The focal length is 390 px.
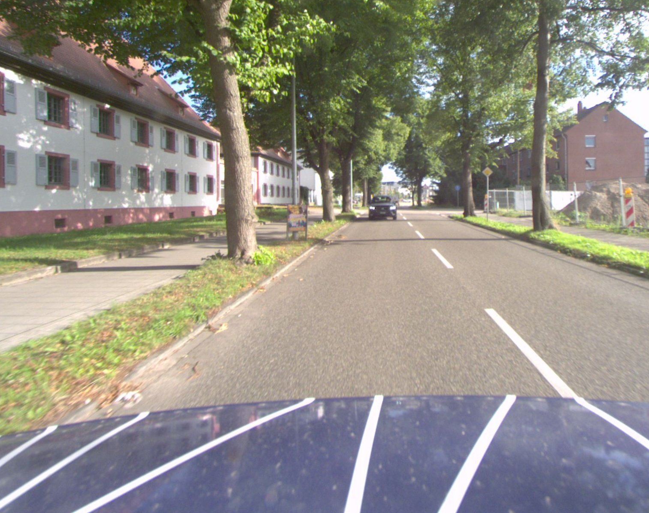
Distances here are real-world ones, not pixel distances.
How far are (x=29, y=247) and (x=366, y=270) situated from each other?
9.74 meters

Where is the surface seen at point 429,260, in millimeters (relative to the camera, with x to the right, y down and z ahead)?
(2718, 94, 9635)

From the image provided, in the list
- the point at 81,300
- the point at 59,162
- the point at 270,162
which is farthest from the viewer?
the point at 270,162

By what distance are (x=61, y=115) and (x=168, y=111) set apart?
9.59m

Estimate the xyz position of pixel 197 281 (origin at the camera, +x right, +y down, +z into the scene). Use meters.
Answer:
(-2.17, 0.40, 7.51)

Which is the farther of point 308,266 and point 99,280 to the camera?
point 308,266

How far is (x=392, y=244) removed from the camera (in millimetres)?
12708

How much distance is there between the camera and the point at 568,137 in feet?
137

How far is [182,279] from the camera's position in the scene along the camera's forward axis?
8129 mm

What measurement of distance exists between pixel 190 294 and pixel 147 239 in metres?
7.74

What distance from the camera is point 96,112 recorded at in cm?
2175

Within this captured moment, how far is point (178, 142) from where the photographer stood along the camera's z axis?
29.8 m

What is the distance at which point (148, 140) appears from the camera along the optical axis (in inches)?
1036

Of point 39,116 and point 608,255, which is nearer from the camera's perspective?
point 608,255

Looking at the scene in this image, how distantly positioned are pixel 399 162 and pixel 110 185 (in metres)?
51.4

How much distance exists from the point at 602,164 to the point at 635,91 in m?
39.0

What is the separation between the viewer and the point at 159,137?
27487 millimetres

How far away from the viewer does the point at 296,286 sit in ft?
25.3

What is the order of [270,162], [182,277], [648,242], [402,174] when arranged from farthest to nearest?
[402,174] → [270,162] → [648,242] → [182,277]

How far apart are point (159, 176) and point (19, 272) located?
21.1m

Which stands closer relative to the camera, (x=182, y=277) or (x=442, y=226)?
(x=182, y=277)

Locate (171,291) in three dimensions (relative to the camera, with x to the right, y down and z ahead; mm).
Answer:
(-2391, 517, 6913)

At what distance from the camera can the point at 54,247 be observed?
1226 cm
